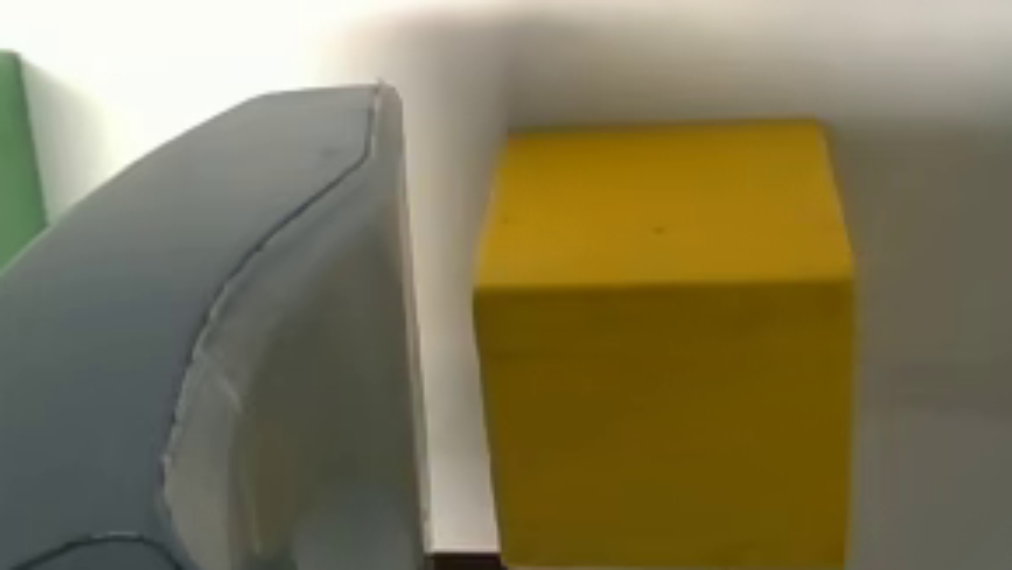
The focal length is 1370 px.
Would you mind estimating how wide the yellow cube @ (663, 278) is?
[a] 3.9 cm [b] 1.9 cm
[a]
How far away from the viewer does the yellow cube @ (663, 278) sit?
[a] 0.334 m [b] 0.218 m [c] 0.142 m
[c]
